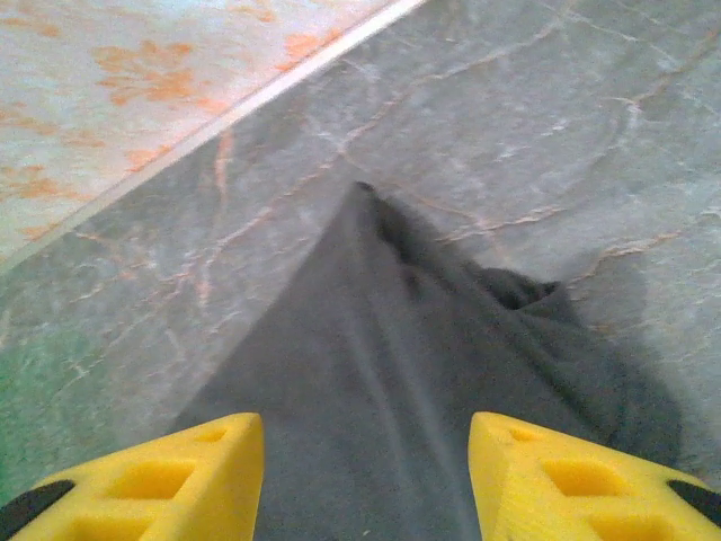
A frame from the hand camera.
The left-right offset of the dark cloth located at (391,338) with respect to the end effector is 1.2 cm right.
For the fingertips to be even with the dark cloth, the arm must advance 9.9 cm.
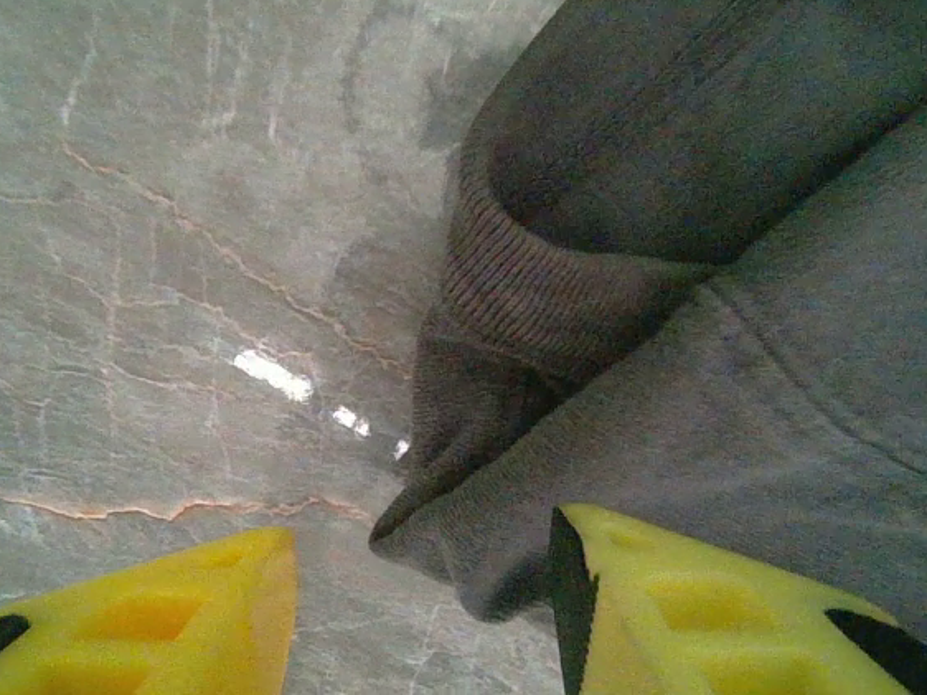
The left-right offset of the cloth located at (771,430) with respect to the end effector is 5.6 cm right.
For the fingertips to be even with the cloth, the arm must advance 1.6 cm.
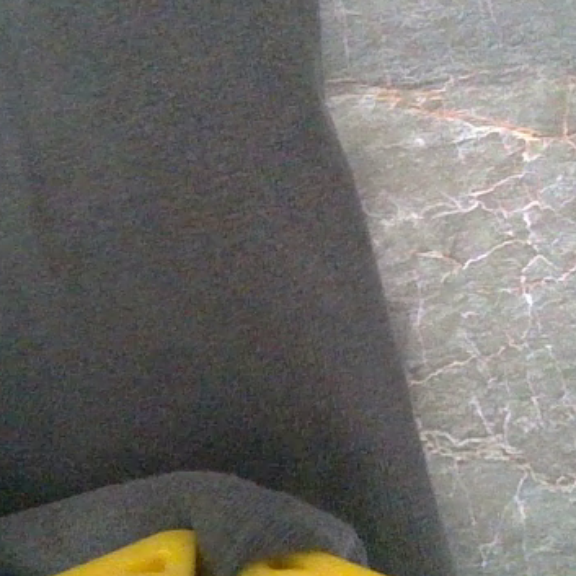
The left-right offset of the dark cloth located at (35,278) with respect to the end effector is 3.8 cm left.
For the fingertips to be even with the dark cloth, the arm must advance 5.5 cm.
